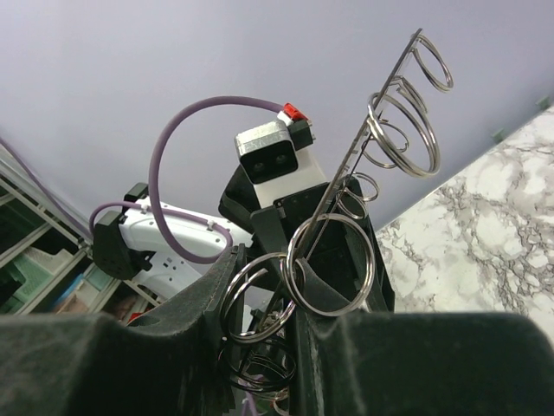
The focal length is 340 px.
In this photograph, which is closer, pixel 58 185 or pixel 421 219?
pixel 421 219

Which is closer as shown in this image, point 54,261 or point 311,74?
point 311,74

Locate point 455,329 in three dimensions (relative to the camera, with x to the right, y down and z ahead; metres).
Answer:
(0.017, 0.011, 0.032)

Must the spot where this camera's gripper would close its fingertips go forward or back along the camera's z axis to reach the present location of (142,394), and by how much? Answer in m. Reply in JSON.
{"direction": "back", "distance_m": 0.109}

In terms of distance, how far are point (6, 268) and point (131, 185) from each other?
1.991 meters

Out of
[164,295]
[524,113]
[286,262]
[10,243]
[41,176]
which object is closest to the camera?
[286,262]

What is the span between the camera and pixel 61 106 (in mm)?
695

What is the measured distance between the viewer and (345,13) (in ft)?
2.103

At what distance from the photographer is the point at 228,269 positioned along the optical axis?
11.1cm

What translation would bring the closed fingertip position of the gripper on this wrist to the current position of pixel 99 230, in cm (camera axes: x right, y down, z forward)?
(-23.2, 0.7, 29.4)

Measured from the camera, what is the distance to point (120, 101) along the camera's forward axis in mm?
694

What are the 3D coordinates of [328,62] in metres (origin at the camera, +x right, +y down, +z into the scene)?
(0.098, -0.296, 0.678)

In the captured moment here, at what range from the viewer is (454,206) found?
63.8 cm

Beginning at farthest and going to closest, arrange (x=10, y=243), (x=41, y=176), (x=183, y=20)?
(x=10, y=243) > (x=41, y=176) > (x=183, y=20)

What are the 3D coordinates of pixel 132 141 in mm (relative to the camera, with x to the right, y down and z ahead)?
(-317, -149, 730)

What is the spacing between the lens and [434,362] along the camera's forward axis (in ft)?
0.097

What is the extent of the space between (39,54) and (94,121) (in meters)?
0.152

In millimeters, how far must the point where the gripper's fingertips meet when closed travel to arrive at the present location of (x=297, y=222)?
115

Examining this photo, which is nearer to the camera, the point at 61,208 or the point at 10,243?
the point at 61,208

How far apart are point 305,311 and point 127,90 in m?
0.733

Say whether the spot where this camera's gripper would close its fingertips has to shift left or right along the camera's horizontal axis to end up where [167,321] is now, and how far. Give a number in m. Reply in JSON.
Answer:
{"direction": "left", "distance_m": 0.018}

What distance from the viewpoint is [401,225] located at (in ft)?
2.345

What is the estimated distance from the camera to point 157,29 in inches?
25.12

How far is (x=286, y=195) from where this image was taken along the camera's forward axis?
0.267 m

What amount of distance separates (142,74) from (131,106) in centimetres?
7.1

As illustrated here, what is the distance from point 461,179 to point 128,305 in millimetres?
2703

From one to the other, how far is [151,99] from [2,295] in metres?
2.056
